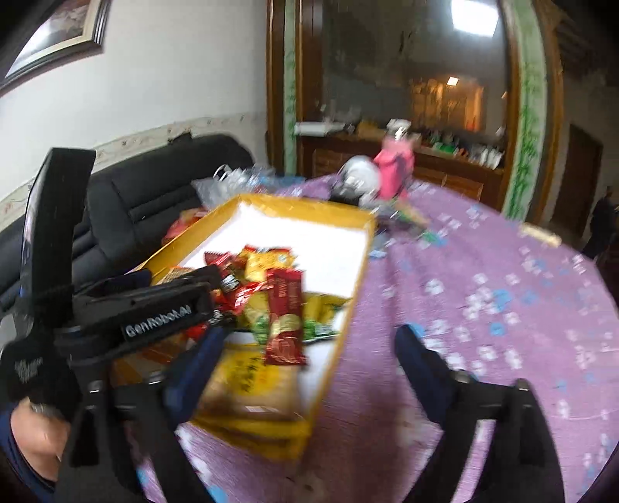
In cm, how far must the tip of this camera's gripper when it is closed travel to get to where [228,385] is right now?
6.7

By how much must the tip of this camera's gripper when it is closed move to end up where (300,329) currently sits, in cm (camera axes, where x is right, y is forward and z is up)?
(-0.8, 5.1, -1.7)

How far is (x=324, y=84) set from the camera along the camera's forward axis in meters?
1.245

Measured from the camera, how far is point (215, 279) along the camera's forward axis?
0.156 meters

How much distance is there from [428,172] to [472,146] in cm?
29.8

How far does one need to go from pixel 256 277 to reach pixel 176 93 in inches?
57.13

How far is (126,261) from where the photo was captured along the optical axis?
0.784 metres

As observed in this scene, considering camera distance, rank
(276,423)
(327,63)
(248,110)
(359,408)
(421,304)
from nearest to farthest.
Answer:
(276,423) → (359,408) → (421,304) → (327,63) → (248,110)

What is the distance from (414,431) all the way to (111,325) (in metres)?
0.199

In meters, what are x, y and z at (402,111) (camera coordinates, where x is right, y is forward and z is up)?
(0.532, 1.087, 0.852)

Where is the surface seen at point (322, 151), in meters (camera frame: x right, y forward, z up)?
(0.080, 1.300, 0.649)

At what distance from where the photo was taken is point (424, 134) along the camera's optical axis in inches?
42.71

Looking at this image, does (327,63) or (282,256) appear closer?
(282,256)

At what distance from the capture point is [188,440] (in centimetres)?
12.3

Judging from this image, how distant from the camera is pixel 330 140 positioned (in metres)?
1.230

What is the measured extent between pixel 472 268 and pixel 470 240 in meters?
0.101

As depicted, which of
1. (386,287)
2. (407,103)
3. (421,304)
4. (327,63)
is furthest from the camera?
(327,63)

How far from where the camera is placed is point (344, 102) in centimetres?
125.1

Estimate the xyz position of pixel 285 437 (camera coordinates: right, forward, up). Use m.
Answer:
(-0.013, 0.108, -0.100)

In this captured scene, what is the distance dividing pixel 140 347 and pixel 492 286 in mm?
390

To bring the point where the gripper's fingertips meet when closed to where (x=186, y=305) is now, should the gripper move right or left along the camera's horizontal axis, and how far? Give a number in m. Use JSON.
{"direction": "left", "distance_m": 0.066}

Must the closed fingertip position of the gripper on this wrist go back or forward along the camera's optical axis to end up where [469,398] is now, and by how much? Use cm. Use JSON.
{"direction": "back", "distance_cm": 7.4}

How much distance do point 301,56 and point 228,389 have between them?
5.273ft

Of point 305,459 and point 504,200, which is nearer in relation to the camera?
point 305,459

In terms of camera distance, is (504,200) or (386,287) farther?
(504,200)

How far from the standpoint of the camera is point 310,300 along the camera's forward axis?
0.207 metres

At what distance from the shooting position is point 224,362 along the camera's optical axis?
6.04 inches
